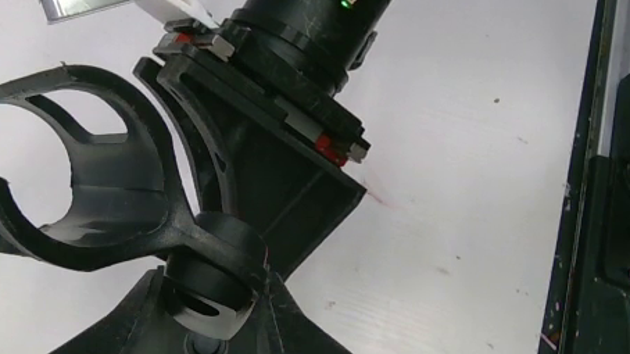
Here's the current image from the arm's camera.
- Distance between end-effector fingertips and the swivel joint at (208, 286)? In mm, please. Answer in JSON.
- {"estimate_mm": 23}
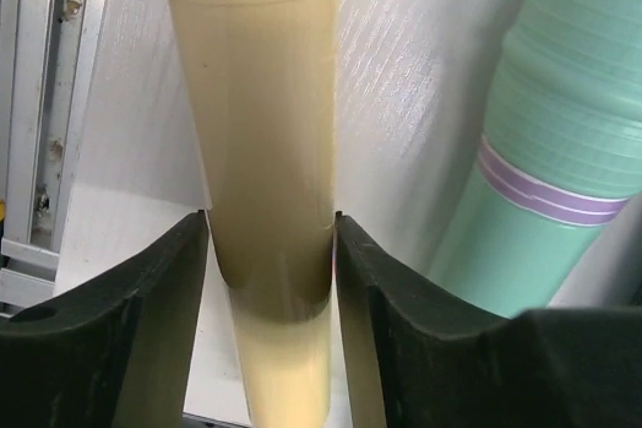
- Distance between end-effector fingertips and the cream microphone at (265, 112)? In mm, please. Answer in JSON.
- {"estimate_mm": 56}
